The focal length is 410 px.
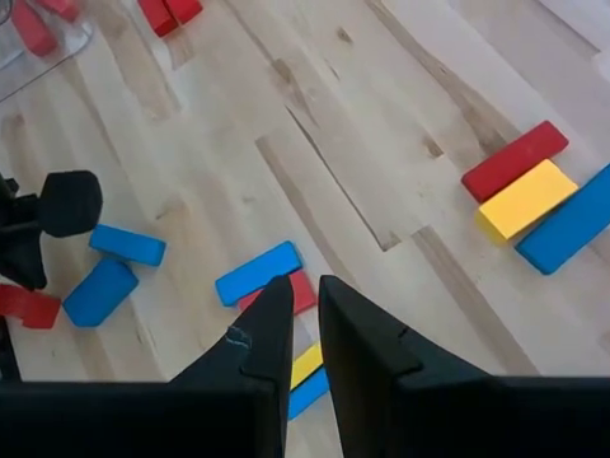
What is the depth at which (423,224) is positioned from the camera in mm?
344

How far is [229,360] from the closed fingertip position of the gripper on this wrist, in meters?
0.049

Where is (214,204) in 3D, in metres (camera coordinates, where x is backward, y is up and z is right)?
(-0.388, 0.024, -0.087)

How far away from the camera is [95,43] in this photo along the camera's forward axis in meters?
0.470

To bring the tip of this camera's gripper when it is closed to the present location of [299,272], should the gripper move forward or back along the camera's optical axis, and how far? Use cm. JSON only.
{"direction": "forward", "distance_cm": 23.5}

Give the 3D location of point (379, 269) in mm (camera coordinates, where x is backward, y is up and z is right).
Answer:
(-343, -33, 60)

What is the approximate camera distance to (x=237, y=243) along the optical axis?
0.374 meters

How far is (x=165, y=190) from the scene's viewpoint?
0.403 meters

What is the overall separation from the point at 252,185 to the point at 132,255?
0.130 m

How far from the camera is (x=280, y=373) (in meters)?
0.061

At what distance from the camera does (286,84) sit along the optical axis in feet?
1.317

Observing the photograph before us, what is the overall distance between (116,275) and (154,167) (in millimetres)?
117

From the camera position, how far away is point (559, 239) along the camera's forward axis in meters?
0.307

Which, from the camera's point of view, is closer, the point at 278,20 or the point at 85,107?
the point at 278,20

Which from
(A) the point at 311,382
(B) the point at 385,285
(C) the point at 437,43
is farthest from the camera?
(C) the point at 437,43

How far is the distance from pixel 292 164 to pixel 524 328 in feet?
0.743

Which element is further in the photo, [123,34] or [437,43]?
[123,34]

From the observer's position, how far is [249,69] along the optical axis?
0.415 meters

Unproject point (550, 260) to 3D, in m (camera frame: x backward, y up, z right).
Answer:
(-0.305, -0.022, 0.174)

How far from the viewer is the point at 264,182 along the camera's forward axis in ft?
1.256

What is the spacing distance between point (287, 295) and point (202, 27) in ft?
1.428

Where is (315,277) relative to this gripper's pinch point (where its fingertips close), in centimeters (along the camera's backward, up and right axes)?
(-24.3, -2.4, 0.6)

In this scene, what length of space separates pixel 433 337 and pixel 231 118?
270 mm

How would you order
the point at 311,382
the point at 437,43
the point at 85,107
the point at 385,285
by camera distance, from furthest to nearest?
the point at 85,107
the point at 437,43
the point at 385,285
the point at 311,382

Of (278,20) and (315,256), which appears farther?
(278,20)

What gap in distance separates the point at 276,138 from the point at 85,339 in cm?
26.7

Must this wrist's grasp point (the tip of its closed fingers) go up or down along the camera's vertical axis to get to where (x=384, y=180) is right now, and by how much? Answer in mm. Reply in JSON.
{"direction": "up", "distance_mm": 60}
